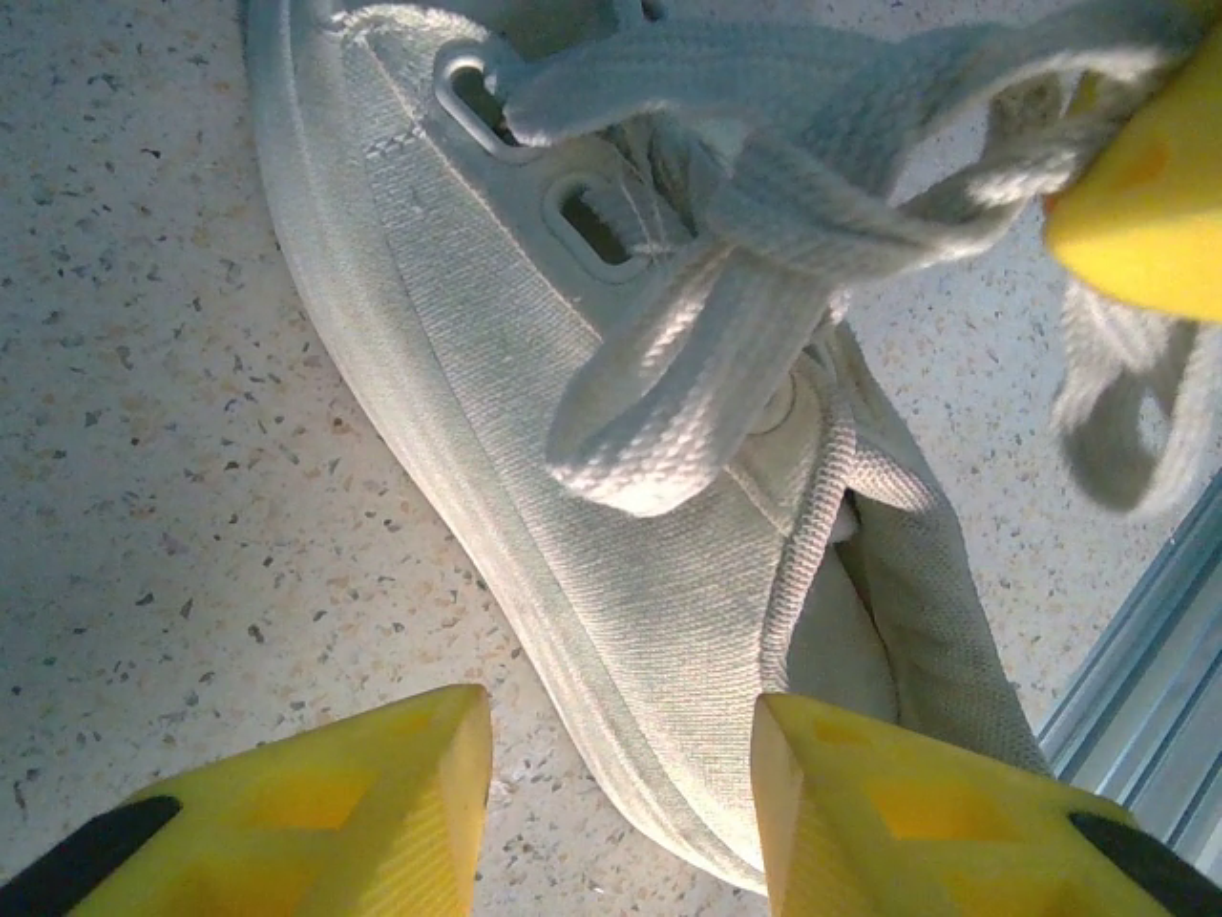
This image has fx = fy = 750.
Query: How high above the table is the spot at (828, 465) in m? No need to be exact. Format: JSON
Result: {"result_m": 0.09}
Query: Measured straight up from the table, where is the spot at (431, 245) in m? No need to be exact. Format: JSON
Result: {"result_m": 0.04}
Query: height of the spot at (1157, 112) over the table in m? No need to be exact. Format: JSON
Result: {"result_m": 0.13}
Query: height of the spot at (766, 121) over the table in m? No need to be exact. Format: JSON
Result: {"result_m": 0.10}
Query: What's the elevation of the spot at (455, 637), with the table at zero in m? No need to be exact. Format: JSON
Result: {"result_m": 0.00}
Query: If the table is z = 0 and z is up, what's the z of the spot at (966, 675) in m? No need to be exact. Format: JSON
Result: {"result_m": 0.07}
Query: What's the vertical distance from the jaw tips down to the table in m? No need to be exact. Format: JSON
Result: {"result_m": 0.09}
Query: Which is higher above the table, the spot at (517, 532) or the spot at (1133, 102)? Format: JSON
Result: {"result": "spot at (1133, 102)"}
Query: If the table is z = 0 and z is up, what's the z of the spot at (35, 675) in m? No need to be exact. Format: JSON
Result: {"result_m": 0.00}
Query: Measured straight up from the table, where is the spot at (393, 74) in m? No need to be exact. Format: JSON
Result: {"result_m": 0.05}
